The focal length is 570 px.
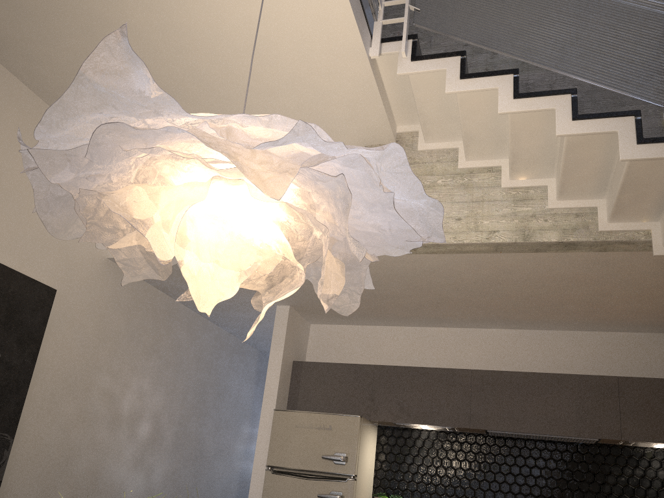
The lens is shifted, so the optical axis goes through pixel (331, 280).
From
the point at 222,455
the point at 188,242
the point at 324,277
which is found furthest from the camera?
the point at 222,455

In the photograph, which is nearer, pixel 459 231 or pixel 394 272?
pixel 459 231

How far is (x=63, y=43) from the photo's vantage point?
365cm

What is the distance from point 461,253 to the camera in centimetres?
402

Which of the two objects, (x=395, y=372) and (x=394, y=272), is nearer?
(x=394, y=272)

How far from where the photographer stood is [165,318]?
576 centimetres

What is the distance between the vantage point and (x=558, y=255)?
388cm

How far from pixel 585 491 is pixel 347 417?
2126 mm

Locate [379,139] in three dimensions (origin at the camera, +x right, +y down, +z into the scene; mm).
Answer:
(348, -1048, 4254)

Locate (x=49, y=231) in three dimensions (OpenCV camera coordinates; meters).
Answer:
(-0.81, -0.14, 1.65)

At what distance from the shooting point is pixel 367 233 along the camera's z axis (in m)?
1.63

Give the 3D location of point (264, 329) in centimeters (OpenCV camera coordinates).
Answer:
(-79, 56, 666)

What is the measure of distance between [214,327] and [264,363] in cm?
150

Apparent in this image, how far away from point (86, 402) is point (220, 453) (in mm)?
2469

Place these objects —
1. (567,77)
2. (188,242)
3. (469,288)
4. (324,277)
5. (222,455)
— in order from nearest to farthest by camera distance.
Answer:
(188,242), (324,277), (567,77), (469,288), (222,455)

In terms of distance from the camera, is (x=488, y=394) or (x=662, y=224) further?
(x=488, y=394)

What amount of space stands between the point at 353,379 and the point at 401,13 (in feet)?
10.7

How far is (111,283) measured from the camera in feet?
16.4

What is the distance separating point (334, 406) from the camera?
546cm

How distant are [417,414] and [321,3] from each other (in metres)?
3.53

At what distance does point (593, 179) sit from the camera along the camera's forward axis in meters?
3.46

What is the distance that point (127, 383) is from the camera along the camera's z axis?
204 inches

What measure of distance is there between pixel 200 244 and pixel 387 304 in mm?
4017
